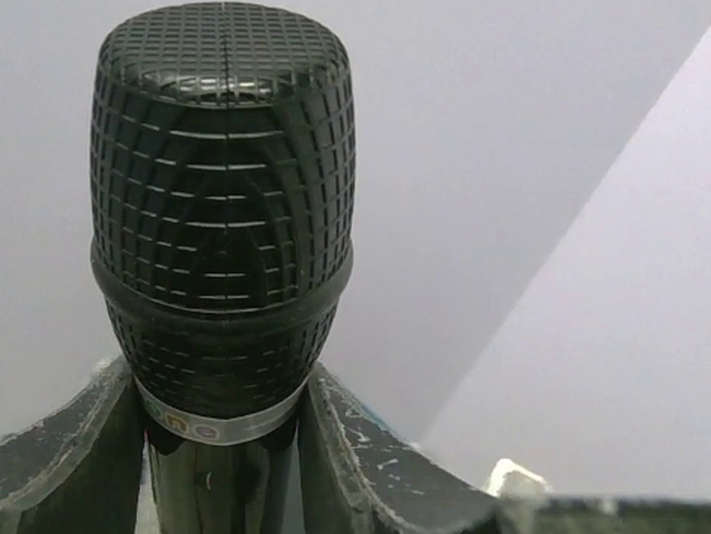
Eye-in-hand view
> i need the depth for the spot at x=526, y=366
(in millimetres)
946 millimetres or so.
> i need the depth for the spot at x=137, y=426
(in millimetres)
115 millimetres or so.
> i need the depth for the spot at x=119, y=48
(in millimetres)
94 millimetres or so.
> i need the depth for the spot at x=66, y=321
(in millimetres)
523 millimetres or so.
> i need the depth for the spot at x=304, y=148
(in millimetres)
95 millimetres or so.
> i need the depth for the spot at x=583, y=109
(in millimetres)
784 millimetres or so.
